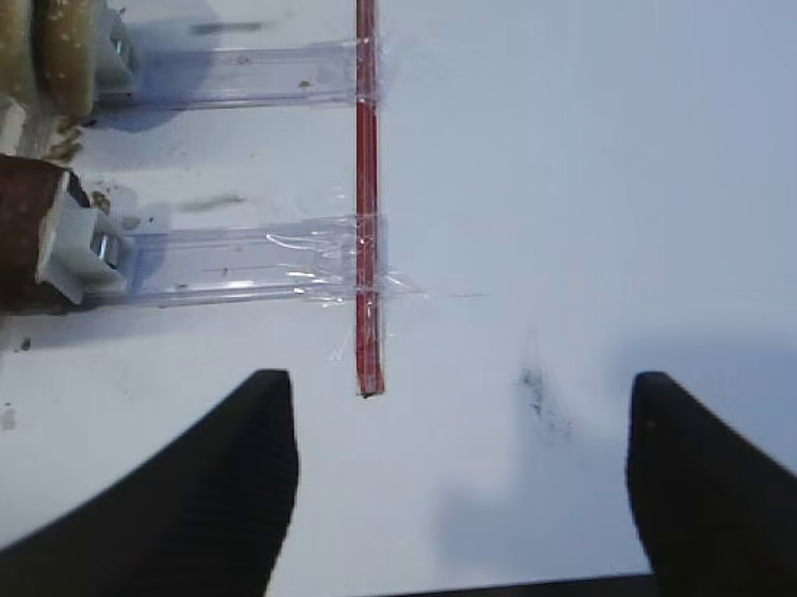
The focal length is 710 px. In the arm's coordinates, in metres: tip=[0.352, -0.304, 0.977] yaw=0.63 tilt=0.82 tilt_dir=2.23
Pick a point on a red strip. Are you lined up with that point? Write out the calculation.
Red strip: pixel (370, 376)
Spot straight below the gripper: (474, 506)
Error right in the picture ≈ -0.045 m
Error up in the picture ≈ 0.052 m
Picture right, in the arm's axes = (cos(yaw), sin(yaw)) = (cos(0.63), sin(0.63)) = (0.808, 0.589)
Picture up, in the arm's axes = (-sin(yaw), cos(yaw)) = (-0.589, 0.808)
Move = error right * picture right + error up * picture up = -0.045 * (0.808, 0.589) + 0.052 * (-0.589, 0.808) = (-0.067, 0.016) m
Goal = tip + move = (0.352, -0.304) + (-0.067, 0.016) = (0.285, -0.288) m
Distance to move = sqrt((-0.067)^2 + 0.016^2) = 0.069 m
Lined up (within 0.02 m)? 0.069 >= 0.02, so no
